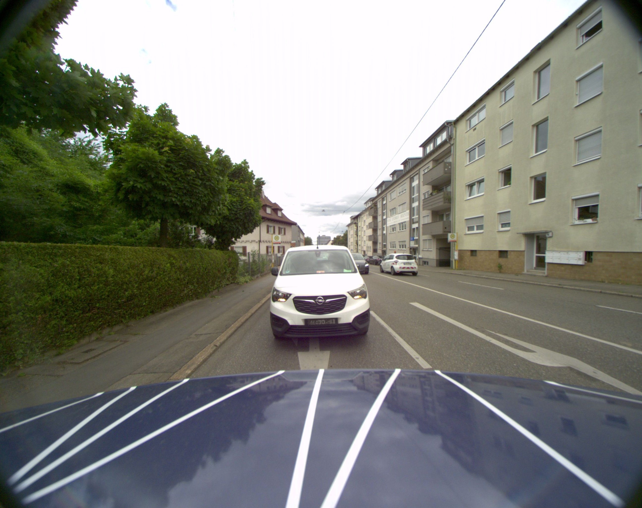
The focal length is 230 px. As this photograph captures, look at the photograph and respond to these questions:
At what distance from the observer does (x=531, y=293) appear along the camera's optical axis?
29.8ft

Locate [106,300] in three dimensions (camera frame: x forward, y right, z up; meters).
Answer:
(3.96, -3.80, -0.77)

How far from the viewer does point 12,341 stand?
278 centimetres

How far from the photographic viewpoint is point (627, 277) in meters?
9.38

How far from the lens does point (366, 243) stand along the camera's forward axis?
5627cm

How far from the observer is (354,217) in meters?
70.9

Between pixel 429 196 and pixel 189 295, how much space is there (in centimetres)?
2391

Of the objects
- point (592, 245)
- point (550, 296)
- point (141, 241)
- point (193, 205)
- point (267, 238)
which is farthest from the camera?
point (267, 238)

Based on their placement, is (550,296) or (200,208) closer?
(200,208)

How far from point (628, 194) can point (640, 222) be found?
49.3 inches

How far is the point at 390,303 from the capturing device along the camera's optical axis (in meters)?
7.41

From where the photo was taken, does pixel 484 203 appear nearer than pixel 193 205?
No

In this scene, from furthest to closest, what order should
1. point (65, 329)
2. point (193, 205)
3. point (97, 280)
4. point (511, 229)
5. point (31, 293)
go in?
1. point (511, 229)
2. point (193, 205)
3. point (97, 280)
4. point (65, 329)
5. point (31, 293)

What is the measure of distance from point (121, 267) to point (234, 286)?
6.48 meters

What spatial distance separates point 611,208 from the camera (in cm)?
986

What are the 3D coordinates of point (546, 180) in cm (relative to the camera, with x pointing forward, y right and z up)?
(1251, 1246, 421)

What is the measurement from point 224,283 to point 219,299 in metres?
1.15

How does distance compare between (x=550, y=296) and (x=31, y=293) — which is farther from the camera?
(x=550, y=296)

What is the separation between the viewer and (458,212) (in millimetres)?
20334

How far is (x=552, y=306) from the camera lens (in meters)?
6.68

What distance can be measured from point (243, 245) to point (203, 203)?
24.8m

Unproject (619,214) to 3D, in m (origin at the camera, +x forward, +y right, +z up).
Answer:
(9.57, 12.63, 1.78)

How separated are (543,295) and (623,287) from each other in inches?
164
